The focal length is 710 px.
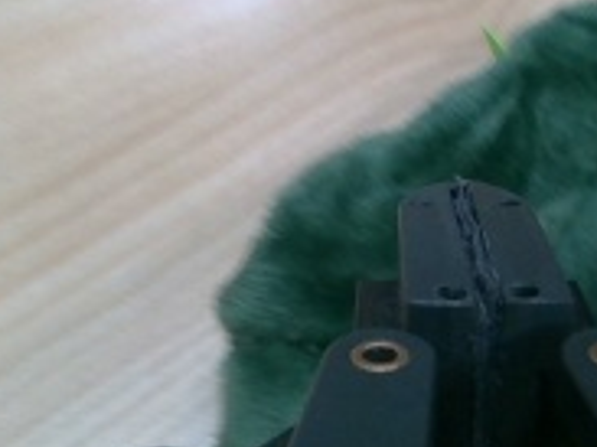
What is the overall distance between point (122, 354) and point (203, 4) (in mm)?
123

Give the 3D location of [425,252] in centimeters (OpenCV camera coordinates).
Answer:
(1.5, 0.3, 8.3)

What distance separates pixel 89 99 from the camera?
222 mm

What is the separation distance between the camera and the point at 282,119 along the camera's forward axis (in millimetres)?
221

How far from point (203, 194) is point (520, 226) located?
0.430ft

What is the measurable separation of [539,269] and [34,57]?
7.66 inches

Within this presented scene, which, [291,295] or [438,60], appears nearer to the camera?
[291,295]

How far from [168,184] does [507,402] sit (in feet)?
0.486

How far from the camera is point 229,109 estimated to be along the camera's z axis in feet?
0.728

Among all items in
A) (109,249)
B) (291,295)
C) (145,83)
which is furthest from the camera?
(145,83)

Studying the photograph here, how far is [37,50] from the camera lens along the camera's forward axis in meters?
0.231

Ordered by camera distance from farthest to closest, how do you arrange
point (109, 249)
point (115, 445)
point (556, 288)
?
point (109, 249) > point (115, 445) > point (556, 288)

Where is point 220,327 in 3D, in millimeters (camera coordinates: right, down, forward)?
(-19, 27, 186)

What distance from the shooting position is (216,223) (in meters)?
0.202

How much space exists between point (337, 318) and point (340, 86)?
119 mm

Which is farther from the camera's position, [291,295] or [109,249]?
[109,249]

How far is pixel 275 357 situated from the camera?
0.433ft

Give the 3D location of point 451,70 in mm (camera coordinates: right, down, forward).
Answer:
(52, -52, 234)

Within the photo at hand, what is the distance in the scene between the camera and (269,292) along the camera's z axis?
13.2 centimetres

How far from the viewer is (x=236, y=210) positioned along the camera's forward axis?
0.204m

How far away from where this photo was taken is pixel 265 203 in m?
0.205

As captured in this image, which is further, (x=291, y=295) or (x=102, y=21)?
(x=102, y=21)

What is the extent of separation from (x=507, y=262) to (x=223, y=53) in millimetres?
172
